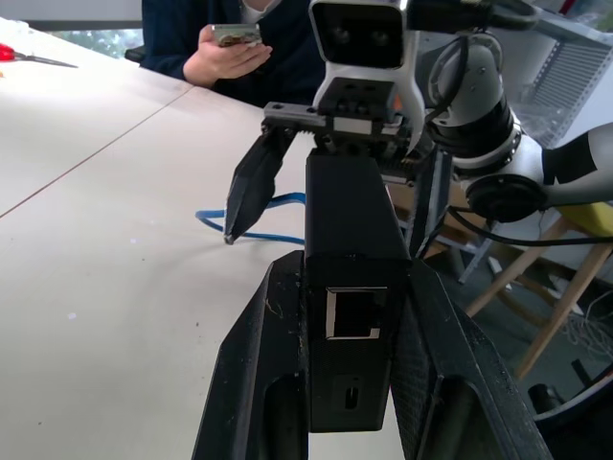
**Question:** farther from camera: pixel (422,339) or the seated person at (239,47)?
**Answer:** seated person at (239,47)

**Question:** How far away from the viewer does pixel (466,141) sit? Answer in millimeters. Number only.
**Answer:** 299

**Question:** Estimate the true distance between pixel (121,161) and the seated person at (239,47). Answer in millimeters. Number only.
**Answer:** 325

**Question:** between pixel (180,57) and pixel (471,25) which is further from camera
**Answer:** pixel (180,57)

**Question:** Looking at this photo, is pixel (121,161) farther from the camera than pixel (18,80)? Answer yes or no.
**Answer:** no

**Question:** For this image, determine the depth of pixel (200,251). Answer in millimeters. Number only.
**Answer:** 324

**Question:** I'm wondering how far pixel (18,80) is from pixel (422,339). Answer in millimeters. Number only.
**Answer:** 604

